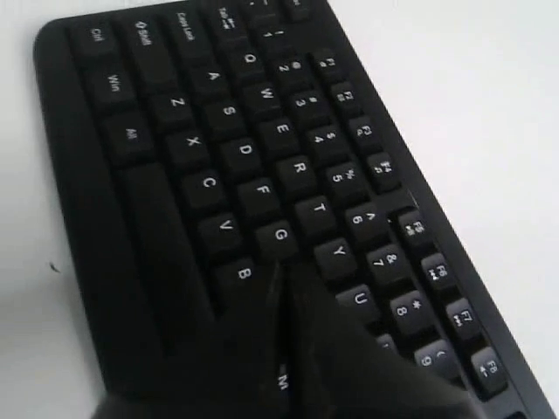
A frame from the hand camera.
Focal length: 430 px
Left or right of the gripper: the keyboard @ (225,141)?

left

What's the approach-axis offset to the keyboard @ (225,141) from the fingertips (millimeters)?

72 millimeters

